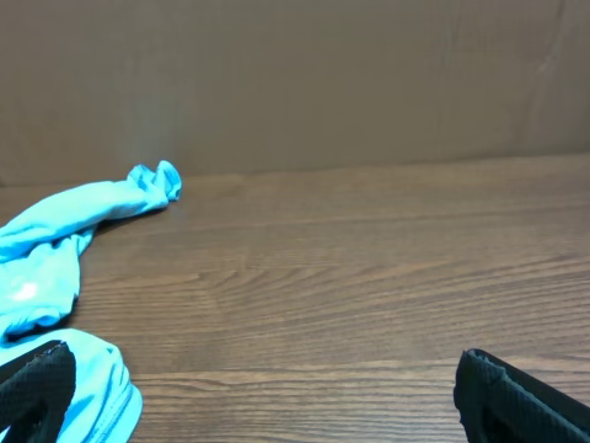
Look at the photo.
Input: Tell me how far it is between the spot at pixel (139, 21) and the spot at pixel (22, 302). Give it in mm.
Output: 358
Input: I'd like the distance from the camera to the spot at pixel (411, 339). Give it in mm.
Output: 319
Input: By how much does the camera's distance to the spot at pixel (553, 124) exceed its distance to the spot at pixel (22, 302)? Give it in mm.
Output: 278
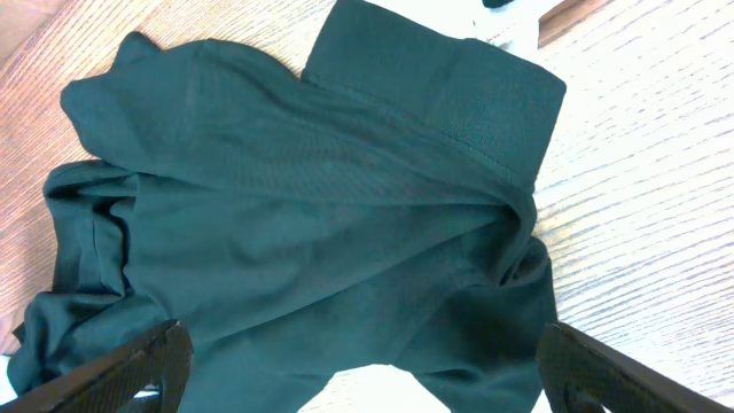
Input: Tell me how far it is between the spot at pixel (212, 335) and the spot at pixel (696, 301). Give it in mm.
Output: 347
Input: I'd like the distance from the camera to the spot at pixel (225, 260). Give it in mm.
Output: 317
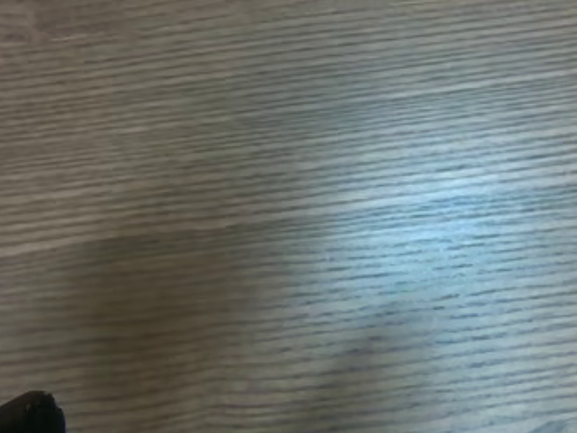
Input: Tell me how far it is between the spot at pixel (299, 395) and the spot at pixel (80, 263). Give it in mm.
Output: 99
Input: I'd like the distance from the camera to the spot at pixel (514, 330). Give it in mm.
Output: 215
